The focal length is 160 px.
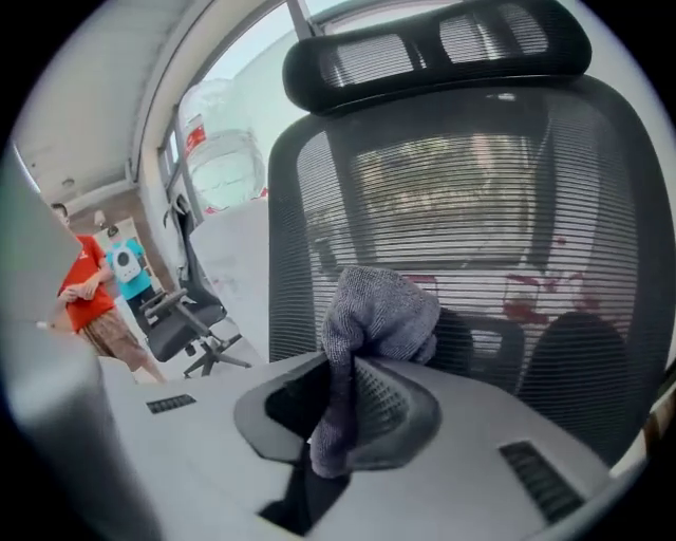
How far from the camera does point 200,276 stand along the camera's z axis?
801 mm

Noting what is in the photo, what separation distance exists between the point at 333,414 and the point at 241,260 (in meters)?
0.409

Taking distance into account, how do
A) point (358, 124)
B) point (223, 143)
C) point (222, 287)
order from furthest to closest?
point (222, 287)
point (223, 143)
point (358, 124)

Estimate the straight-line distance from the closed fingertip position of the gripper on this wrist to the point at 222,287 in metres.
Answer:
0.546

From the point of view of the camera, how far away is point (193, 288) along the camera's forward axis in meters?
0.837

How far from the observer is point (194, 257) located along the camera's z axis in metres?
0.779

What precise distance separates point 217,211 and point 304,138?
0.429 meters

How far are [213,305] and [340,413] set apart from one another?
3.701ft

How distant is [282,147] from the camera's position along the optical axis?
221 mm

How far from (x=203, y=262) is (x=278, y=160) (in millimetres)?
479

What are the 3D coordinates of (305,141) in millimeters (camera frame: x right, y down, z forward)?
(-57, -211, 211)

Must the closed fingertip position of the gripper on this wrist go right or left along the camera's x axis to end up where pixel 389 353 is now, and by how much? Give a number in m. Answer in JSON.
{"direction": "right", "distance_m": 0.039}

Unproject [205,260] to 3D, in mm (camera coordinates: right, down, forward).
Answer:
(-466, -41, 452)

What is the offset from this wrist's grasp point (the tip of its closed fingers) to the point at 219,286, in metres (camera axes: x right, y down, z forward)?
(-0.425, -0.001, 0.378)

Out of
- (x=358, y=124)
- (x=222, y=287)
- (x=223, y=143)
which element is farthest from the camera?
(x=222, y=287)

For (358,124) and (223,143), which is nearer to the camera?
(358,124)

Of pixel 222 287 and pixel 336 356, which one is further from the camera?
pixel 222 287

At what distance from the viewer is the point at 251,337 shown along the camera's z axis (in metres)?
0.565

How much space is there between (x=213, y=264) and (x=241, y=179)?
0.288 meters

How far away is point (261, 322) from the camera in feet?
1.613

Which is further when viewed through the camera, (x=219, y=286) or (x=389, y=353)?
(x=219, y=286)

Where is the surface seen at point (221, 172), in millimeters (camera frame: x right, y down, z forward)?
(-365, -303, 372)

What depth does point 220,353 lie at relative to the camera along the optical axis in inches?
36.62

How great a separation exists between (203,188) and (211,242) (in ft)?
0.637

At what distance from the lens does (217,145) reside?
0.327 metres

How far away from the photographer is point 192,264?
31.04 inches
